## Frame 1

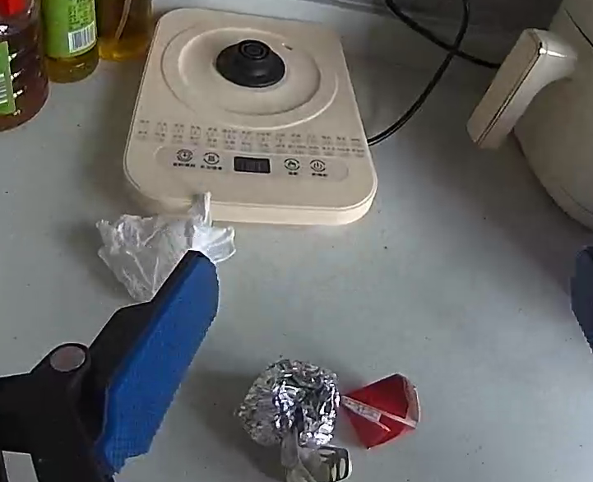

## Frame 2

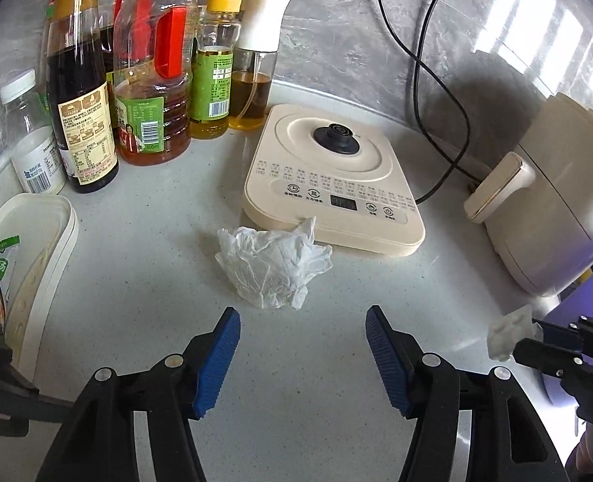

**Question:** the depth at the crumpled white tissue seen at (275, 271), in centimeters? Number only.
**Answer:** 16.0

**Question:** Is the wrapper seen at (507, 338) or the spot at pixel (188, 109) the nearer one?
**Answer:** wrapper seen at (507, 338)

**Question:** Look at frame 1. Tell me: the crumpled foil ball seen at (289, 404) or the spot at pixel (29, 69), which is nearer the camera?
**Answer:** crumpled foil ball seen at (289, 404)

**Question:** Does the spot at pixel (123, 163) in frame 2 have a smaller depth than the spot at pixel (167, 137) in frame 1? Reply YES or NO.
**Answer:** YES

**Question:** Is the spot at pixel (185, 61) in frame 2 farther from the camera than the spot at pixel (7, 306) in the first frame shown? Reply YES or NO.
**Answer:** NO

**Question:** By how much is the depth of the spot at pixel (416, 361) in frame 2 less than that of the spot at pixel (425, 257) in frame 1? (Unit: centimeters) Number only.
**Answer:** 27.3

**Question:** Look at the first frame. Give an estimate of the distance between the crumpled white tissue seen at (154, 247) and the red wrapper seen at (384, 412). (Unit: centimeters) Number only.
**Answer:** 15.3

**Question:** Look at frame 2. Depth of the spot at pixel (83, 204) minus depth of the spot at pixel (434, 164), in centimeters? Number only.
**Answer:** -18.3

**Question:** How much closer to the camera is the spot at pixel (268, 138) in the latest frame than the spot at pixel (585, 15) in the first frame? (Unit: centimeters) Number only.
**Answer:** 6.9

